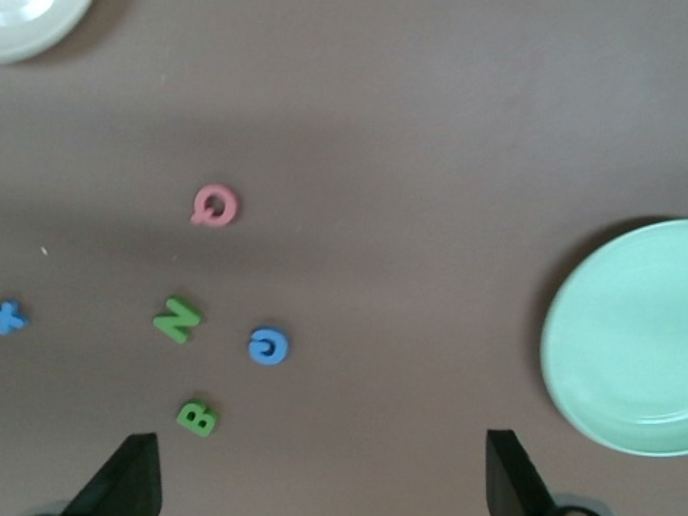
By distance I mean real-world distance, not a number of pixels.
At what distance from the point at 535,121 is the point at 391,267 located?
0.158 m

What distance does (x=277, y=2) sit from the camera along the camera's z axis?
407 millimetres

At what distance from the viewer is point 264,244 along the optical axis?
45.5 centimetres

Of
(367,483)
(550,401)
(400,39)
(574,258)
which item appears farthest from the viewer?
(367,483)

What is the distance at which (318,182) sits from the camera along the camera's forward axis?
0.439 m

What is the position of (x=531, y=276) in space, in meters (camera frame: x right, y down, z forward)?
(0.151, 0.014, 0.446)

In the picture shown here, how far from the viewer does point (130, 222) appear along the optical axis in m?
0.458

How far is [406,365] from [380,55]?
0.824 ft

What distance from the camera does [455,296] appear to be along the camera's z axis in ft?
1.493

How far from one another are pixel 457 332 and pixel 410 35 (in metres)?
0.238

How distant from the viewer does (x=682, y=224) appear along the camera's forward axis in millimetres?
406

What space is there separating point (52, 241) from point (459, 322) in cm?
34.3

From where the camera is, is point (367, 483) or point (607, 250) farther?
point (367, 483)

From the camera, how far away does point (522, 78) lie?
40.8cm

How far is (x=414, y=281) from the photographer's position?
454 millimetres

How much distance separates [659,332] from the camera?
17.64 inches

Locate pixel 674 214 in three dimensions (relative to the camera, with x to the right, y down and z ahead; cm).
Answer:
(25.9, -3.4, 42.6)

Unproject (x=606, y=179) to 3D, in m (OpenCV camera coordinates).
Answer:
(0.203, -0.061, 0.423)

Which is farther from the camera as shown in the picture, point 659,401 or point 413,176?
point 659,401

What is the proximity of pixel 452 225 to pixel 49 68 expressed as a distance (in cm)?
33.7

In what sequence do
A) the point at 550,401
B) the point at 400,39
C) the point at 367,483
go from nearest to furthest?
the point at 400,39 → the point at 550,401 → the point at 367,483

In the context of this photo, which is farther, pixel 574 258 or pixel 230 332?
pixel 230 332

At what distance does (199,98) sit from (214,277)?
14.4 centimetres
